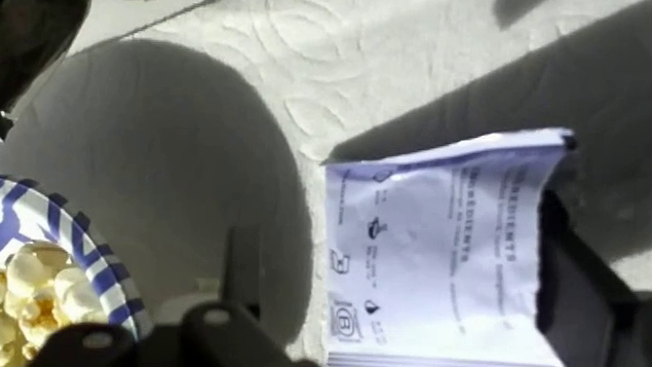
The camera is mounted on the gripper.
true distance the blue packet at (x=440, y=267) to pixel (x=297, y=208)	7 centimetres
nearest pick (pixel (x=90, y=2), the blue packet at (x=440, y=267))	The blue packet at (x=440, y=267)
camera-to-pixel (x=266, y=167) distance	25 centimetres
